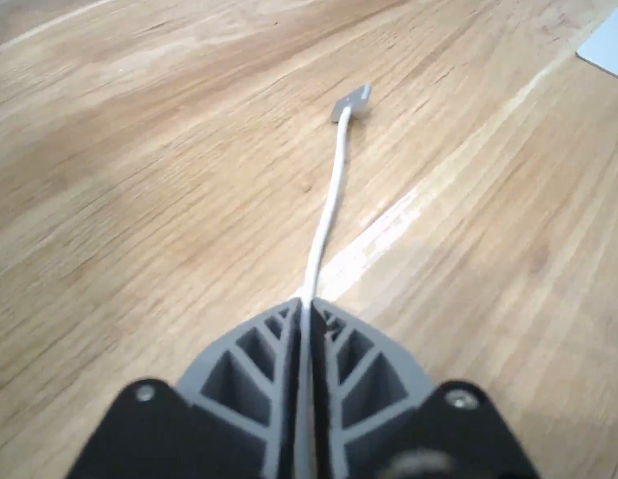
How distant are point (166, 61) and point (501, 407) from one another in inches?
8.55

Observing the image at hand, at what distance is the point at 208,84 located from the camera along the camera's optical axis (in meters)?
0.188

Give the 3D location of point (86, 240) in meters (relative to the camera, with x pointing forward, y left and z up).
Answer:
(0.137, 0.080, -0.001)

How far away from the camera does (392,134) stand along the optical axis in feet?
0.547

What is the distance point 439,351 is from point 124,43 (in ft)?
0.761

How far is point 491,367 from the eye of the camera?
11.2 cm

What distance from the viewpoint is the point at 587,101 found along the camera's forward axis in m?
0.183

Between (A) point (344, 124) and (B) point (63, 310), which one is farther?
(A) point (344, 124)

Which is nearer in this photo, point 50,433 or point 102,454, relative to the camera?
point 102,454

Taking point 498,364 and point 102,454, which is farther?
point 498,364

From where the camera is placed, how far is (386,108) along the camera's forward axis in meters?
0.177

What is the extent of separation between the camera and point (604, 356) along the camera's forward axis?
0.112m

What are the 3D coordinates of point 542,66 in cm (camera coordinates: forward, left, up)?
(19.9, -12.9, 9.4)

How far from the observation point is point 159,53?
0.207m

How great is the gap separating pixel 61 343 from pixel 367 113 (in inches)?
5.88

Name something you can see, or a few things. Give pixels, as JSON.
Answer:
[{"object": "charging cable", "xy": [326, 203]}]

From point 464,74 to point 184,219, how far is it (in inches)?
6.18

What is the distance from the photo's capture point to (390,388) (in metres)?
0.083
